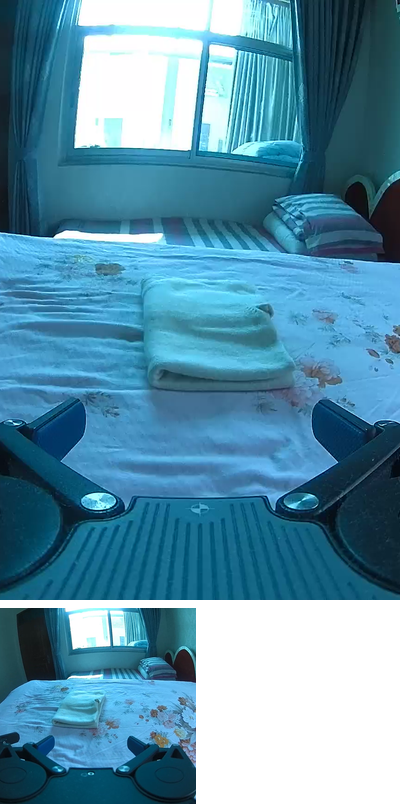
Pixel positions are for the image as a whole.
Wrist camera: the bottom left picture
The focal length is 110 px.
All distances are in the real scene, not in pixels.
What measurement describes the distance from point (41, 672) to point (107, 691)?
7.507 ft

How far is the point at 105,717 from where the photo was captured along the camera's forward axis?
0.468 m

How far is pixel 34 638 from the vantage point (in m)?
1.904

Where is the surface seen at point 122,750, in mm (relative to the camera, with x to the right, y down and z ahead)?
(77, 135, 320)

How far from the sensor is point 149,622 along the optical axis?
1590mm

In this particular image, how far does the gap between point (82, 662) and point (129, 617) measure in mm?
2310

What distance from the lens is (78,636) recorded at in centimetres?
205.2

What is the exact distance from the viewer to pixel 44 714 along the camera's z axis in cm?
50.8

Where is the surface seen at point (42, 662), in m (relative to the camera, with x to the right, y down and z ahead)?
(-1.254, -1.008, 2.225)

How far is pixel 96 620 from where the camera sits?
1.838 meters

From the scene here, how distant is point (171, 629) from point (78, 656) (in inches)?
80.79

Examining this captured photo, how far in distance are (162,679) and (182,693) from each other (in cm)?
104.0

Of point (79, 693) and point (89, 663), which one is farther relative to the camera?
point (89, 663)

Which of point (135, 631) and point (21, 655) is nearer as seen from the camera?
point (21, 655)

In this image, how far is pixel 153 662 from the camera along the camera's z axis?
5.233ft

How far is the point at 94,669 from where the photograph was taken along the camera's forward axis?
7.598 ft

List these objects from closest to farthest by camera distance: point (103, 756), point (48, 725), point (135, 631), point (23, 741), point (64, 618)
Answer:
point (103, 756), point (23, 741), point (48, 725), point (64, 618), point (135, 631)

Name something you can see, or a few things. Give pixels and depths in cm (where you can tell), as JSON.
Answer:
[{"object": "dark wardrobe", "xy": [34, 650], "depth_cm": 206.0}, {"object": "red headboard", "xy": [184, 663]}]
